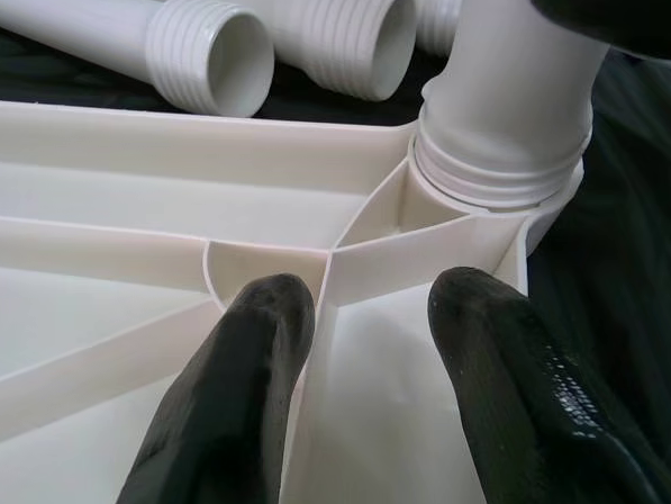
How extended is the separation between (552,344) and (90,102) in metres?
0.225

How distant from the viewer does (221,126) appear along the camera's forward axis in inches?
6.91

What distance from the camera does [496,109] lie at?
12.0 cm

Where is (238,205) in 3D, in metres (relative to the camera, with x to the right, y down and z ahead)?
(-0.039, -0.019, 0.186)

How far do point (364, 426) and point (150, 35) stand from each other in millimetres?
187

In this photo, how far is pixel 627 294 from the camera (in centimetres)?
15.9

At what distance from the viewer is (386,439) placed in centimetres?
12.3

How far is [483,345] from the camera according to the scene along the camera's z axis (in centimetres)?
7.3

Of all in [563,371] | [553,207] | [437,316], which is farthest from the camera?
[553,207]

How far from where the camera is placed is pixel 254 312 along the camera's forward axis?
7.5cm

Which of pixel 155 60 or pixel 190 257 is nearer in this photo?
pixel 190 257

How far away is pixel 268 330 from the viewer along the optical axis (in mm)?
71

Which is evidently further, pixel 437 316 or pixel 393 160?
pixel 393 160

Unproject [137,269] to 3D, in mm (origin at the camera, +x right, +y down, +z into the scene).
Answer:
(-65, 6, 151)

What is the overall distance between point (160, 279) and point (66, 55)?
0.171 metres

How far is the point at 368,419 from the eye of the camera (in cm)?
12.6

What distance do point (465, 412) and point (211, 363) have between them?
4.7 cm

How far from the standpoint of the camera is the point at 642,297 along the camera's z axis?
15.8 cm

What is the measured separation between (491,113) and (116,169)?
158 mm

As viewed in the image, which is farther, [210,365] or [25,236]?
[25,236]

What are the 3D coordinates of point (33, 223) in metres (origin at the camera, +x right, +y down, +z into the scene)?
(-0.100, -0.009, 0.151)

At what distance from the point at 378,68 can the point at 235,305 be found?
0.165 meters

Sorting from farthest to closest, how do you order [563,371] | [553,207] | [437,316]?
[553,207] → [437,316] → [563,371]
